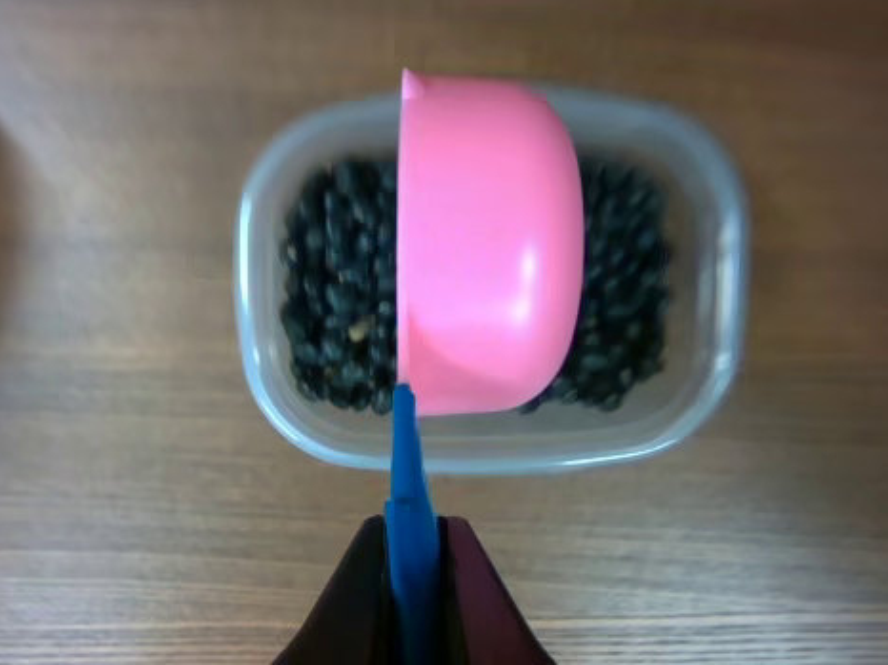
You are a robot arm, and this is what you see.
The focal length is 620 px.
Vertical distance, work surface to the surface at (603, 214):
4.5 cm.
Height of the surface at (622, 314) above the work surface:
4.4 cm.
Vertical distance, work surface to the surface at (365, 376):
5.3 cm.
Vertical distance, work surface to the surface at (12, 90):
0.0 cm.
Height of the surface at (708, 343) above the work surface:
6.8 cm.
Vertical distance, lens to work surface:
26.6 cm.
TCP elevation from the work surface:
17.6 cm.
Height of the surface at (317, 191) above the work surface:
5.7 cm.
